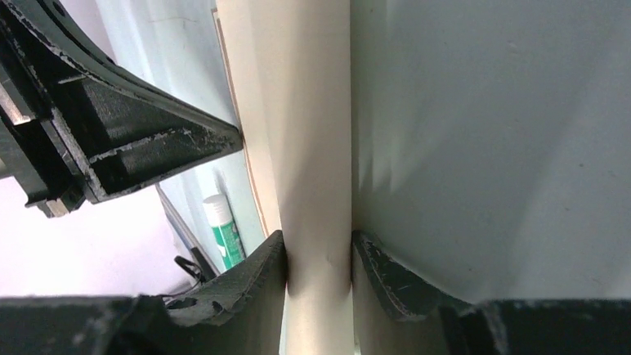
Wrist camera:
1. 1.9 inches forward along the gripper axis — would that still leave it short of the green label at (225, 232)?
yep
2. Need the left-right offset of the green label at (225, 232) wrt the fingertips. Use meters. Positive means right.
-0.078
